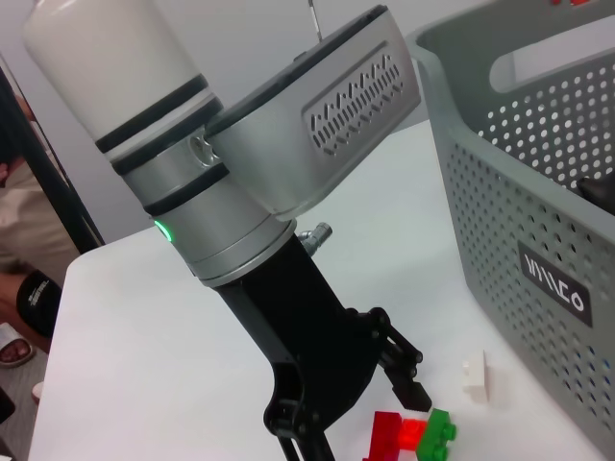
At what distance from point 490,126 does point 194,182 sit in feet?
0.830

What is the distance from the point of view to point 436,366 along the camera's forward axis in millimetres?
390

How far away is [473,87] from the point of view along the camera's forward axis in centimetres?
39.8

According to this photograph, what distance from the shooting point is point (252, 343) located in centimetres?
46.6

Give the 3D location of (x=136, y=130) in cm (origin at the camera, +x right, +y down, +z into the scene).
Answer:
(-7.0, -4.1, 23.1)

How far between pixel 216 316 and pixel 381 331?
242 millimetres

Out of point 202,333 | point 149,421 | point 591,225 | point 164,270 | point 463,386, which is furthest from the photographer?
point 164,270

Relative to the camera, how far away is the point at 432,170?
2.044ft

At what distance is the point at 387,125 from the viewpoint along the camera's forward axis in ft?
0.819

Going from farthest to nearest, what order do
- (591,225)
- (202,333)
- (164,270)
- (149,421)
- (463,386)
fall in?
(164,270)
(202,333)
(149,421)
(463,386)
(591,225)

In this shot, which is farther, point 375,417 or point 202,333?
point 202,333

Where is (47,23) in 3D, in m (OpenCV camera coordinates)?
(-0.098, -0.077, 0.216)

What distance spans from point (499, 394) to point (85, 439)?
293 millimetres

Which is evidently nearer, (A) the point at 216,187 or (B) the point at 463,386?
(A) the point at 216,187

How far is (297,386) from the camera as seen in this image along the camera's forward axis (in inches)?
11.03

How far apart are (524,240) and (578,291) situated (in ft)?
0.136

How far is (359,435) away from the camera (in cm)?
36.1

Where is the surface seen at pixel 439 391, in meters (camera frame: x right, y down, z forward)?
(0.080, 0.100, 0.372)

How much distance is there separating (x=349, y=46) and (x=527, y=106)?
0.229 meters

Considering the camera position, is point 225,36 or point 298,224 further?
point 225,36

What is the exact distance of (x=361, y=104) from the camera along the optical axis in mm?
238

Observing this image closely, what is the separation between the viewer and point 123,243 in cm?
69.3

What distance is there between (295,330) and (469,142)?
13.0 centimetres
